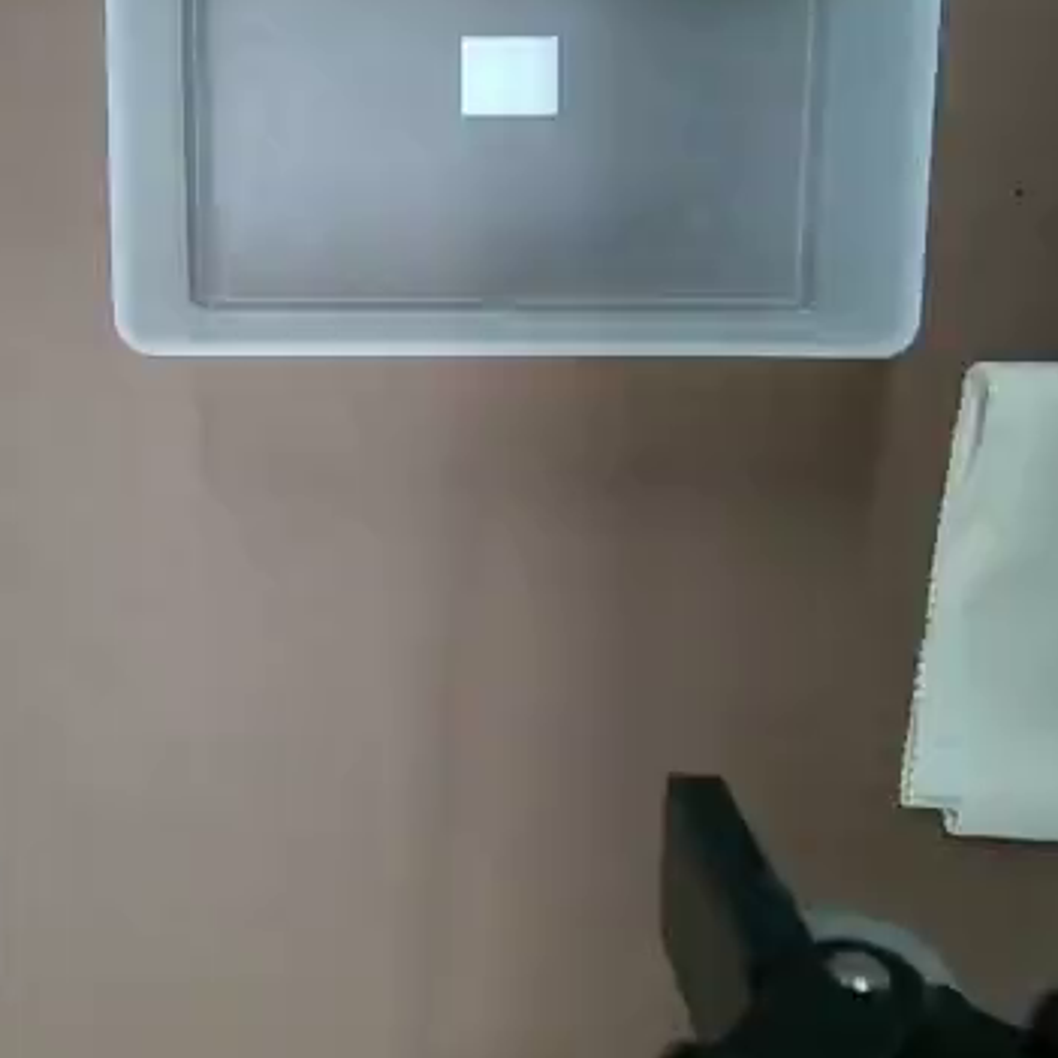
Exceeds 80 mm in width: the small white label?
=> No
